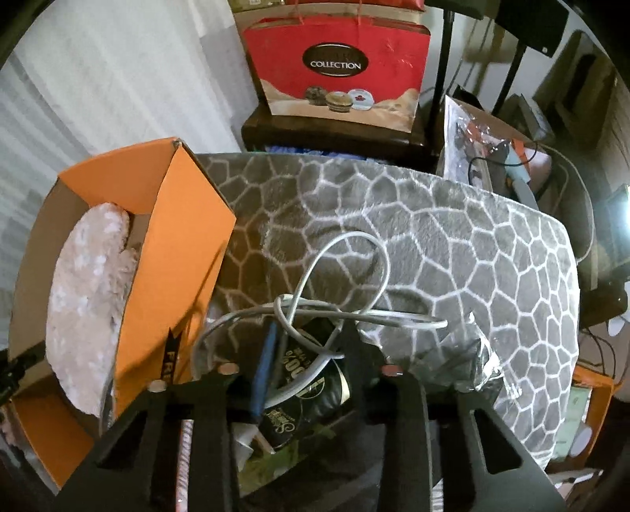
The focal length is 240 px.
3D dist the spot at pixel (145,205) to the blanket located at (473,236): 12 inches.
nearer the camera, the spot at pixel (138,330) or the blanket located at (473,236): The spot at pixel (138,330).
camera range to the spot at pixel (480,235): 7 inches.
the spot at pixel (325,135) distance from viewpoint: 19 inches.
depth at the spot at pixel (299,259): 7 inches.
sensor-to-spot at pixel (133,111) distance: 10 inches.
